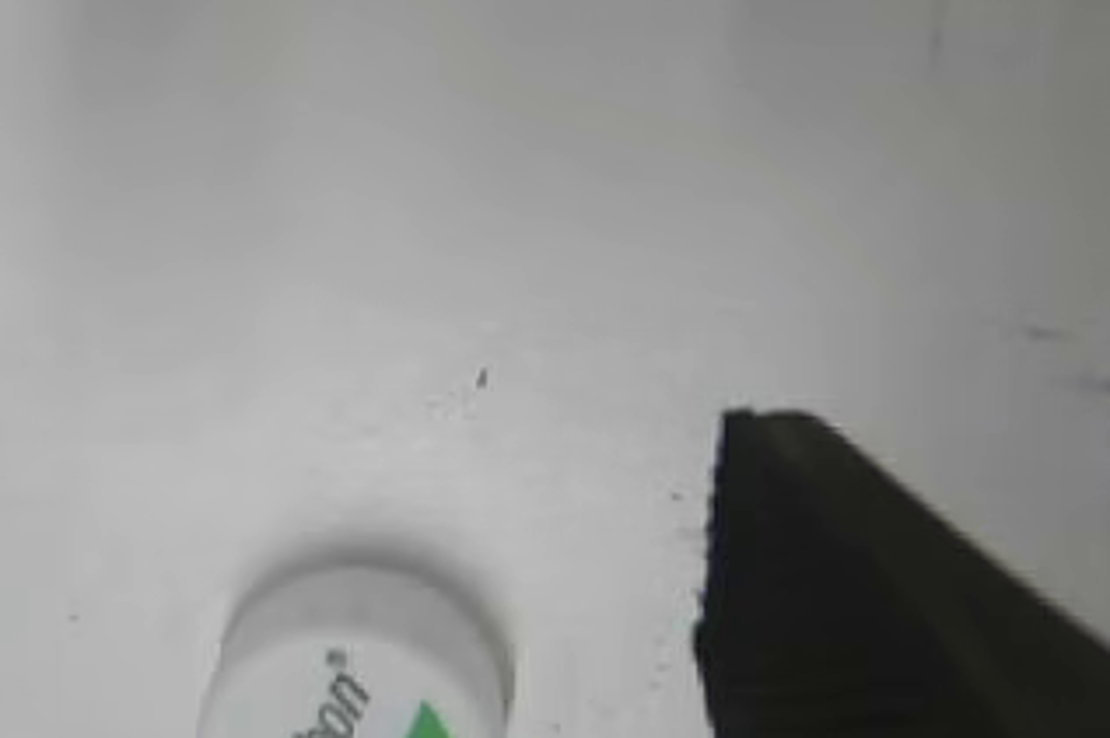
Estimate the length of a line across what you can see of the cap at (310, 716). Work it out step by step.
Actual size ≈ 3.1 cm
Opposite edges: (203, 707), (506, 735)
Size in pixels = sqrt((506 - 203)^2 + (735 - 707)^2) = 304 px
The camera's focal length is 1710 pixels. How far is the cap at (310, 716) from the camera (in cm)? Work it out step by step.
Depth = focal length * actual size / size in pixels = 1710 * 3.1 / 304 = 17.4 cm
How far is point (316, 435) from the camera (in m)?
0.178
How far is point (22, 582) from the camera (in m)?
0.187
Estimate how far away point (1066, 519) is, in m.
0.169
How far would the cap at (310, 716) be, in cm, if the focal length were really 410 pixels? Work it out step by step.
Depth = focal length * actual size / size in pixels = 410 * 3.1 / 304 = 4.2 cm
